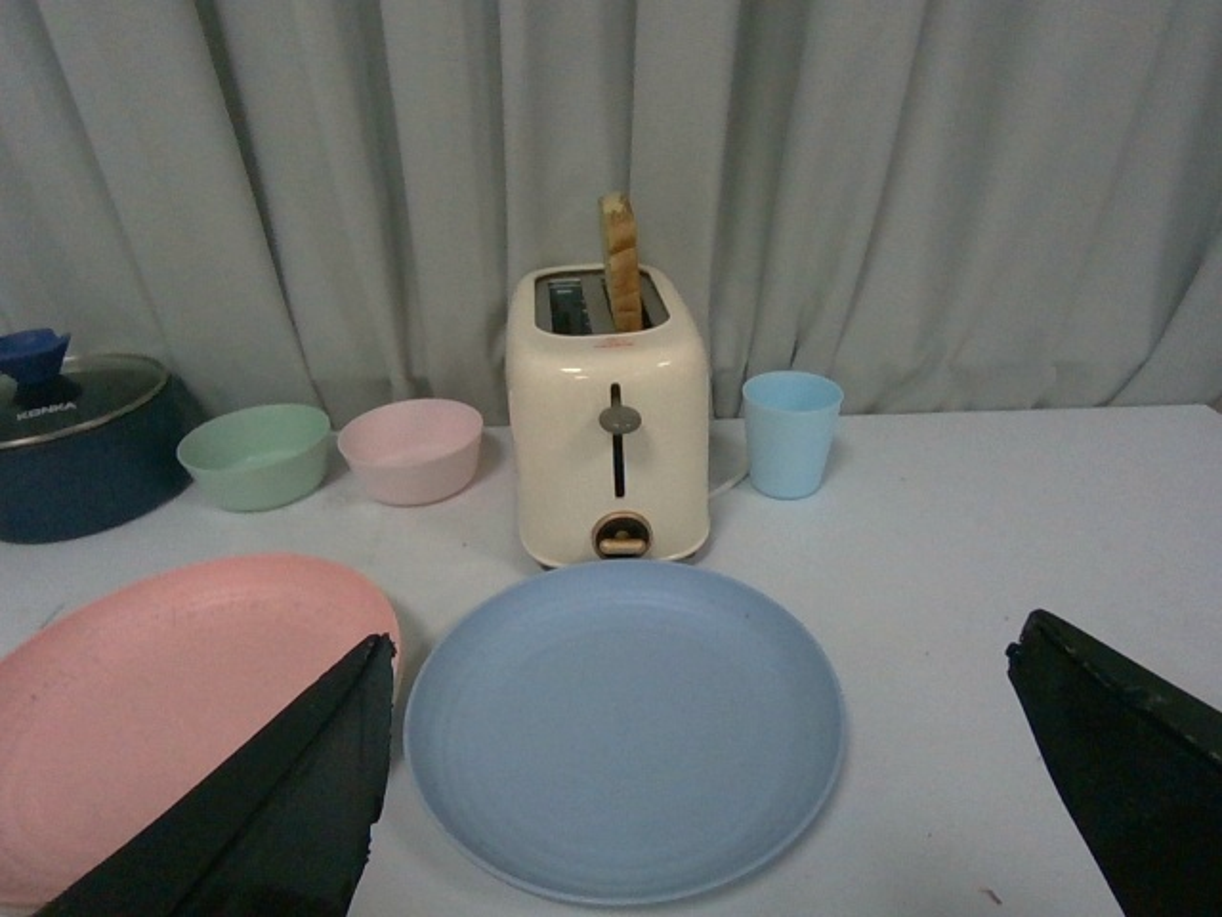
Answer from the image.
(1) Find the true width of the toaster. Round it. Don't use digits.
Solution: twelve centimetres
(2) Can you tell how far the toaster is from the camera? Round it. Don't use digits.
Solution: forty-five centimetres
